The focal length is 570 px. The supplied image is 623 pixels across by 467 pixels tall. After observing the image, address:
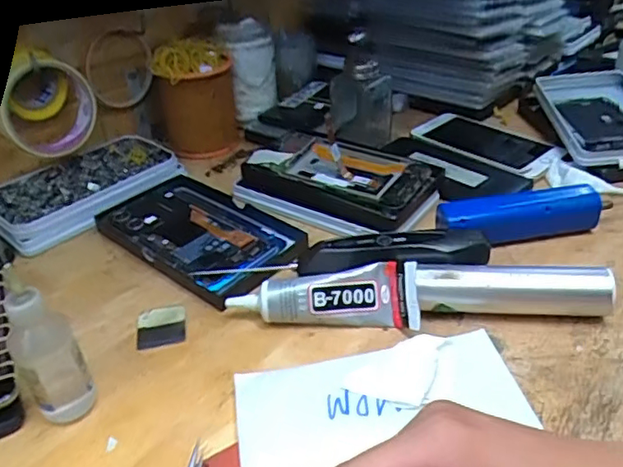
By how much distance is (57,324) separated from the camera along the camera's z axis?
13.12 inches

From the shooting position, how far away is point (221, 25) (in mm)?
645

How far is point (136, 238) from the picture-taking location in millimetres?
496

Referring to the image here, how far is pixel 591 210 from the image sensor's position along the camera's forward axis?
477mm

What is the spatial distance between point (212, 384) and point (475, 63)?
1.656 feet

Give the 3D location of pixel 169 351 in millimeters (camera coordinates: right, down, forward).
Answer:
(-100, 83, 399)

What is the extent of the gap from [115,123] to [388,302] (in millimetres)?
389

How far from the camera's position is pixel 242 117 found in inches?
27.06

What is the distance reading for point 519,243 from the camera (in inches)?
18.85

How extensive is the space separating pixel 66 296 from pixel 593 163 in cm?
48.7

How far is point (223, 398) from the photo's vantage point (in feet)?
1.19

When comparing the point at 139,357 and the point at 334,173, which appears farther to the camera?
the point at 334,173

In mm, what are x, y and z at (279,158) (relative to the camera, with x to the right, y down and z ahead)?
(-31, -73, 548)

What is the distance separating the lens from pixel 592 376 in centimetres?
35.9

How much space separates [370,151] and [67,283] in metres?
0.30

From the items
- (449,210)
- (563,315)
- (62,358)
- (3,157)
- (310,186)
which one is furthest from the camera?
(3,157)

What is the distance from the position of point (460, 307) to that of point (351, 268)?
0.269 ft

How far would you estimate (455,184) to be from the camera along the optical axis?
54.7cm

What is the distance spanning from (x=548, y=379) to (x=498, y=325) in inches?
2.03

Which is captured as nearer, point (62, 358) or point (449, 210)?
point (62, 358)

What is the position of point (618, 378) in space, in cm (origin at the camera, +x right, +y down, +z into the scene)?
(19.2, 9.1, 35.5)

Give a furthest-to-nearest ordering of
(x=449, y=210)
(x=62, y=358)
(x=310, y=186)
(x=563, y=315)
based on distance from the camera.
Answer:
(x=310, y=186)
(x=449, y=210)
(x=563, y=315)
(x=62, y=358)

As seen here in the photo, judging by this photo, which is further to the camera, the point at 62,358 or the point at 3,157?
the point at 3,157
